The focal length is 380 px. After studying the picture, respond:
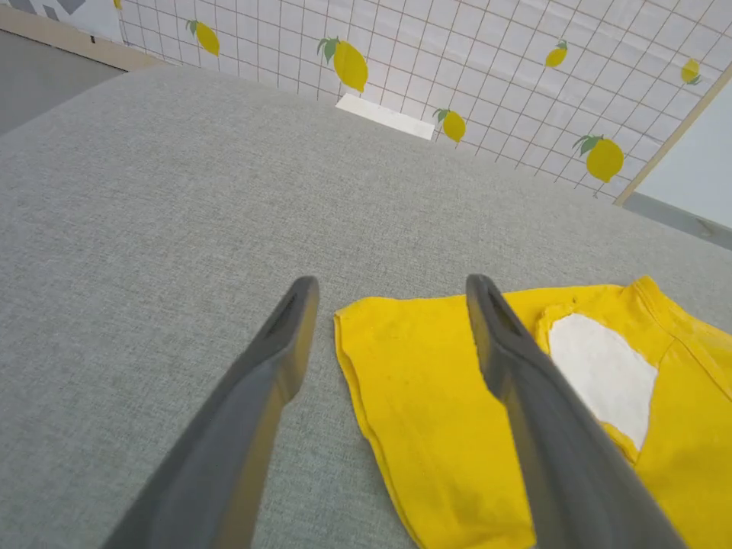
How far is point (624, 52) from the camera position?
631mm

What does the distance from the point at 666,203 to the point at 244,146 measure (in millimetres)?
1182

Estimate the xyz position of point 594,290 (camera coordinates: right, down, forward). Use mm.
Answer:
(153, 10, 243)

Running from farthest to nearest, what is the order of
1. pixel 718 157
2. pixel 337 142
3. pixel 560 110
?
pixel 718 157 > pixel 560 110 > pixel 337 142

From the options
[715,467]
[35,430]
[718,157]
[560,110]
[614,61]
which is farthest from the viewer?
[718,157]

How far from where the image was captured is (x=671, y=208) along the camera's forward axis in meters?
1.001

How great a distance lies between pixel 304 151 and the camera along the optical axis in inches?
11.42

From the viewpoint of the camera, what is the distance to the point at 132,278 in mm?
193

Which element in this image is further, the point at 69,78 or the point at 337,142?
the point at 69,78

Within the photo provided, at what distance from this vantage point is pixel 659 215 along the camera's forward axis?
1.015 m

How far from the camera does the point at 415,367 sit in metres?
0.184

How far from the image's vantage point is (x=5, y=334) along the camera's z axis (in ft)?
0.542

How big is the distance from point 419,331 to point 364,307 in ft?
0.104

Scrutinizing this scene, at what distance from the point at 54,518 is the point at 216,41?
3.140 feet

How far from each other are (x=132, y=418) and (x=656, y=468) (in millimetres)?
234

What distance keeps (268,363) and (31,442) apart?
0.131m

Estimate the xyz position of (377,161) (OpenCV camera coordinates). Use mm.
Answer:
(9, -94, 303)

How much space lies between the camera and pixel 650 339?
0.721ft

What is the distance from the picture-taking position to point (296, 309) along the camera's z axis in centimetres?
9.8

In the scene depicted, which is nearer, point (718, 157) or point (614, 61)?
point (614, 61)

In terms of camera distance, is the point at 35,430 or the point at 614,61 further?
the point at 614,61

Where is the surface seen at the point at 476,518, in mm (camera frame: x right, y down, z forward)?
(44, 96, 147)

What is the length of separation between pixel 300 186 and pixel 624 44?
71.5 centimetres
